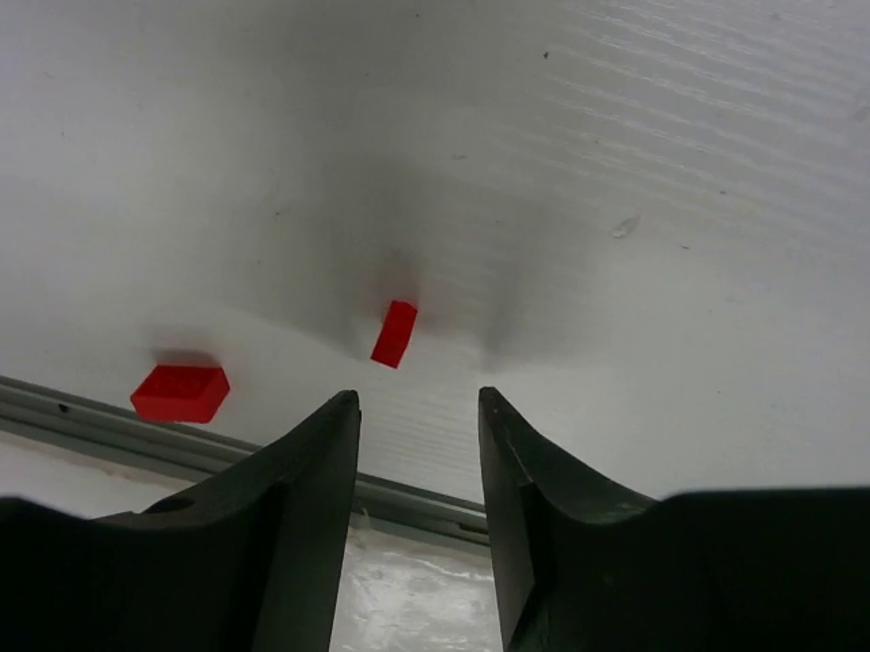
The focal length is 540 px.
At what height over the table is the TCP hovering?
15 mm
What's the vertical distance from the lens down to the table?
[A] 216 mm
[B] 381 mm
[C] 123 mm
[C]
